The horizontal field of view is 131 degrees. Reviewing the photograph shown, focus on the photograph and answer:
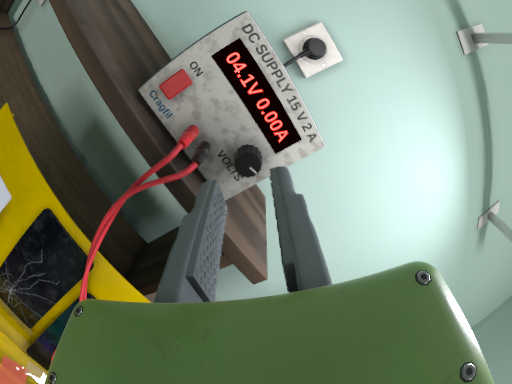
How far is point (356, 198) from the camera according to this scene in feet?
1.29

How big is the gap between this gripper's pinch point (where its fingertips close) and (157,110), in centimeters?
8.9

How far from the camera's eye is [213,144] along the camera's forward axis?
170 millimetres

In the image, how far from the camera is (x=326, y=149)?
35.2 cm

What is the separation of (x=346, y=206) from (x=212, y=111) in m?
0.33

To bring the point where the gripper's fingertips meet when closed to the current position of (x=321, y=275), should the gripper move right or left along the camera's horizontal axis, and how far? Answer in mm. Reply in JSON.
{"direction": "right", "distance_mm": 25}

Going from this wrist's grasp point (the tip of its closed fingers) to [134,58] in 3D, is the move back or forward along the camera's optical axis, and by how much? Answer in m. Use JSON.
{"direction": "forward", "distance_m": 0.020}

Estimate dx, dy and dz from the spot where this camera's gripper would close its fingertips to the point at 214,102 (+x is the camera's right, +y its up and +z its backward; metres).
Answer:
(-0.025, 0.057, -0.007)

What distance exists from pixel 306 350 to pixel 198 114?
6.30 inches

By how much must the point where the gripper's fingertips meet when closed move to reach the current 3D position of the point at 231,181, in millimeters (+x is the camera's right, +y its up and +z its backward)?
(-15, 0, -41)

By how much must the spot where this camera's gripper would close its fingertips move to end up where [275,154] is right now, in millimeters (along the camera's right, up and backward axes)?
(21, 21, -29)

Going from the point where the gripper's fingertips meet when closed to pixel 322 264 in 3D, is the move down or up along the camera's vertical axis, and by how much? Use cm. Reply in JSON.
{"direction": "down", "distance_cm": 3.1}

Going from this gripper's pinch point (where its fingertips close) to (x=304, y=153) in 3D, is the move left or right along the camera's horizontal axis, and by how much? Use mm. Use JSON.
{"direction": "right", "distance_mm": 45}

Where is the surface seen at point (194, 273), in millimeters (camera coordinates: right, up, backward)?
(-21, -28, -72)

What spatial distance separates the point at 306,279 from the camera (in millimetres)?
60

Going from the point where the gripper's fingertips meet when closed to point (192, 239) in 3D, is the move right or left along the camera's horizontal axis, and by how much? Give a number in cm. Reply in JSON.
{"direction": "left", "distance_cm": 2.0}

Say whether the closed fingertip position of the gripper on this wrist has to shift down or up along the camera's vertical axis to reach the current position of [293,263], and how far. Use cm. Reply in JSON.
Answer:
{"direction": "down", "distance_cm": 3.1}

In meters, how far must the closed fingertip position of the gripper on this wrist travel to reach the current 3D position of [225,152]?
0.04

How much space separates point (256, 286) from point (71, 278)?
0.43 metres

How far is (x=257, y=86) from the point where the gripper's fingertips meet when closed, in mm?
67
